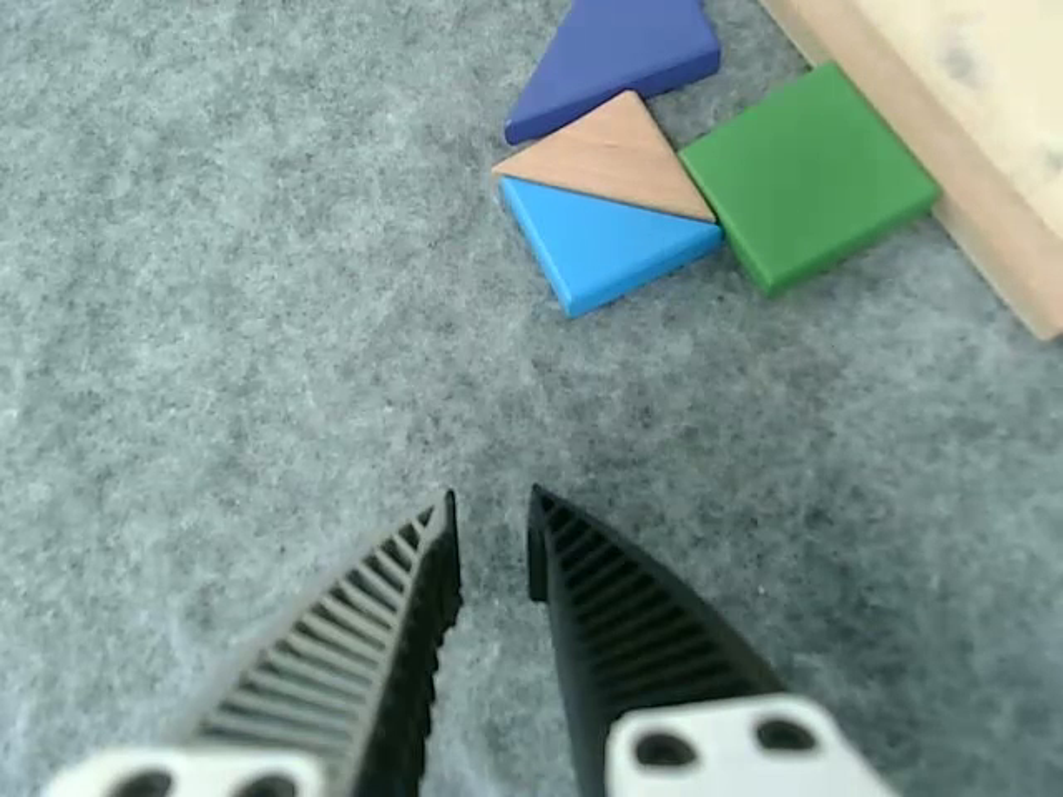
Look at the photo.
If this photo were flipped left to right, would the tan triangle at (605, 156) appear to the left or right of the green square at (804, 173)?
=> Right.
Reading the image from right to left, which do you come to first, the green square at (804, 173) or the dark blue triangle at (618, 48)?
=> The green square.
